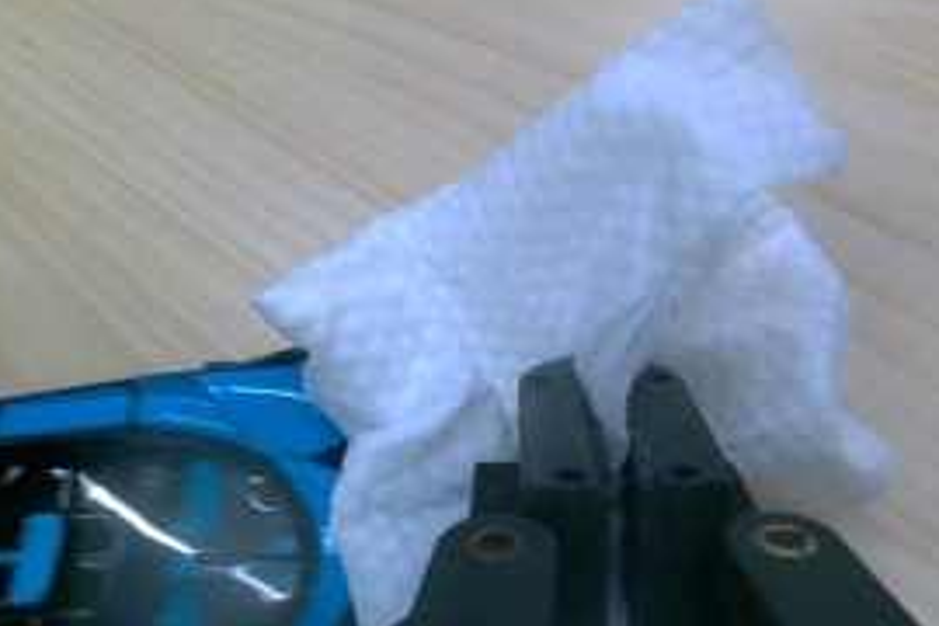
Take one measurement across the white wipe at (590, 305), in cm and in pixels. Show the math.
True size ≈ 6.8 cm
Opposite edges: (313, 395), (806, 236)
Size in the image = √((806 - 313)² + (395 - 236)²) = 518 px
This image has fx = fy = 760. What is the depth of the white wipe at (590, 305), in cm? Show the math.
Depth = focal length × true size / size in the image = 760 × 6.8 / 518 = 10.0 cm
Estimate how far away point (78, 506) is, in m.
0.099
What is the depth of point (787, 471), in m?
0.095
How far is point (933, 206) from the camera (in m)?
0.143
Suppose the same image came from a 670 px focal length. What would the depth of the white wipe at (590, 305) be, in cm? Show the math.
Depth = focal length × true size / size in the image = 670 × 6.8 / 518 = 8.8 cm
